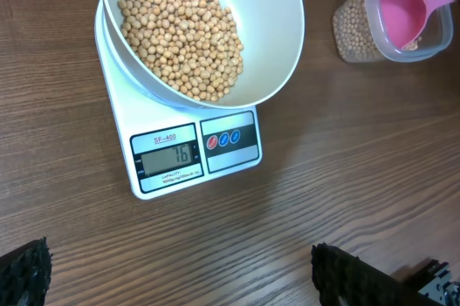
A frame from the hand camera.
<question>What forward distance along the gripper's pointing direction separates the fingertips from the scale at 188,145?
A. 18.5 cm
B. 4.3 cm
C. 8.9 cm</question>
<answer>A</answer>
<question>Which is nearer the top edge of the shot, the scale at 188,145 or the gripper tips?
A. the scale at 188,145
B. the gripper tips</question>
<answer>A</answer>
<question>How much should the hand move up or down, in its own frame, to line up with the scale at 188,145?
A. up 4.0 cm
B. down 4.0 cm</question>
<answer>B</answer>
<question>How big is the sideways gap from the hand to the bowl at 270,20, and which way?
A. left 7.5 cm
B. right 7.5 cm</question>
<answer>B</answer>
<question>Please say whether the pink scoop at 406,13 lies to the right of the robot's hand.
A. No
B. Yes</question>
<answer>B</answer>
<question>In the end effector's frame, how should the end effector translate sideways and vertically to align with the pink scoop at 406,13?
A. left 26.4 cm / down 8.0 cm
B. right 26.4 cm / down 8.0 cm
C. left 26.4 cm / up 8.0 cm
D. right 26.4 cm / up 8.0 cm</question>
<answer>D</answer>
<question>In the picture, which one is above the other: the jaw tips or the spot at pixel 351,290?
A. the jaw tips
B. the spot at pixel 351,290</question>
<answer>A</answer>
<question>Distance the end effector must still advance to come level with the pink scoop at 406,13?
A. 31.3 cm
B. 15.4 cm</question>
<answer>A</answer>
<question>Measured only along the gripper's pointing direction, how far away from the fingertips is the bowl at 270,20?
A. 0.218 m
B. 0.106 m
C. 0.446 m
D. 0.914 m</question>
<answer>A</answer>
